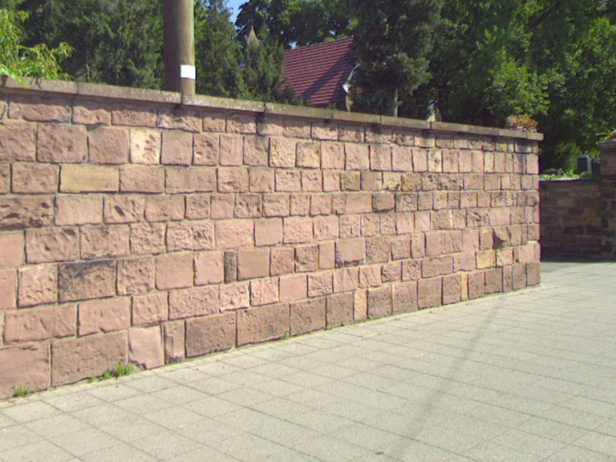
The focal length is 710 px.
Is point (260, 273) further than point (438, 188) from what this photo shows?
No

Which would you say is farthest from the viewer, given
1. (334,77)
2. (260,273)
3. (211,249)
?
(334,77)

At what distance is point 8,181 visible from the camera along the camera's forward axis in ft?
13.6

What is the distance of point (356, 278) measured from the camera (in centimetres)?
694

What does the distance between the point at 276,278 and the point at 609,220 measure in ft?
32.0

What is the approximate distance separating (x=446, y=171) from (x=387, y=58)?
1079 centimetres

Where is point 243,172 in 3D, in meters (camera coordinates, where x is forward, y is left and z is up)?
(5.74, 0.53, 0.46)

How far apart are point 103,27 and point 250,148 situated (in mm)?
19534

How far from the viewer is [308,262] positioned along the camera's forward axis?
6405 millimetres

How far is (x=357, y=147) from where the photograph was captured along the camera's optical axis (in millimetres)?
6908

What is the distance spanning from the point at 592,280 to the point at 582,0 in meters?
28.5

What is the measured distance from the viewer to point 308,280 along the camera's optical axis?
6389 mm

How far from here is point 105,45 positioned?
23.6 metres

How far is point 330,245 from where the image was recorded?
21.8 feet

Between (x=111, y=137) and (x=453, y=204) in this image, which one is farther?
(x=453, y=204)

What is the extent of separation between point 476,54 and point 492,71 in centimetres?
119

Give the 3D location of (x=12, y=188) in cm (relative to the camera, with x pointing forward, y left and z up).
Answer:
(419, 184, 25)

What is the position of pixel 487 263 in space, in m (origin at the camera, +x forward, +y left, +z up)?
(8.94, -2.07, -0.36)

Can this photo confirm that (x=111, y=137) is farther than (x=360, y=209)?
No

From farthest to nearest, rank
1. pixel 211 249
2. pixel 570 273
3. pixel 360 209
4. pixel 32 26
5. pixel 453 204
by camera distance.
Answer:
pixel 32 26 > pixel 570 273 > pixel 453 204 > pixel 360 209 > pixel 211 249

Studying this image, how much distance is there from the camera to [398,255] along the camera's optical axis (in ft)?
24.5

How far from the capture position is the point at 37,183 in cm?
431

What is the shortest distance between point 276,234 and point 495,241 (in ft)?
12.8
